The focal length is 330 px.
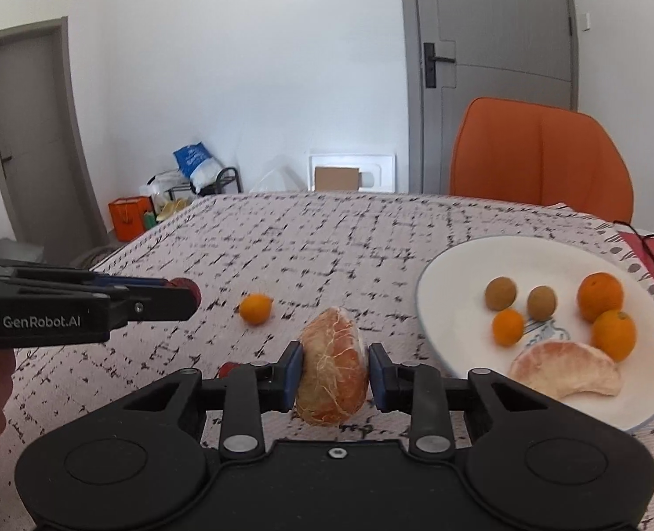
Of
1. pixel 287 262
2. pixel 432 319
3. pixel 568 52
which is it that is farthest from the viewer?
pixel 568 52

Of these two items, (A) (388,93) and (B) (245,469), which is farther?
(A) (388,93)

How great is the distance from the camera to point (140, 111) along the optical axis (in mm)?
1843

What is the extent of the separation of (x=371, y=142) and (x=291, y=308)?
1506 mm

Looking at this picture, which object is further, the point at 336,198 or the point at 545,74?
the point at 545,74

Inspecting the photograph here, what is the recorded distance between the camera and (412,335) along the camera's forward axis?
0.731ft

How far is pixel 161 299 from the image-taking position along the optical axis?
0.489 ft

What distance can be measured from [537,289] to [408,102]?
1.476 m

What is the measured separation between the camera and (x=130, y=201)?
2091 mm

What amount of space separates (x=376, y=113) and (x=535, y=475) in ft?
5.513

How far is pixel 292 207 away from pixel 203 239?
5.28 inches

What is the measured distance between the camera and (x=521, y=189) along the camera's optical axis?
61.6 centimetres

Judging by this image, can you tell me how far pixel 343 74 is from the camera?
56.96 inches

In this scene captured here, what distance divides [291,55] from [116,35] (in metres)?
1.455

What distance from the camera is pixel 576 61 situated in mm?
991

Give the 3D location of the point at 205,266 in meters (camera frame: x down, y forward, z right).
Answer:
(0.001, 0.331, -0.128)

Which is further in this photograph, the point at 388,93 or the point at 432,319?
the point at 388,93

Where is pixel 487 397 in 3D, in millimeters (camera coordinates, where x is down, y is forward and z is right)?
(33, 70, 40)

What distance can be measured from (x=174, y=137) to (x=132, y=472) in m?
2.269

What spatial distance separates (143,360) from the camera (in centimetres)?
22.1

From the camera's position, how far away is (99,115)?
1.941 m

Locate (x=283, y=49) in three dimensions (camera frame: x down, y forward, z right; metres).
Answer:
(-1.137, 1.447, -0.236)

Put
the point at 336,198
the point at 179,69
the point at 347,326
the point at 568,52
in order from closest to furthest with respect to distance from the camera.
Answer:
the point at 347,326 → the point at 336,198 → the point at 568,52 → the point at 179,69
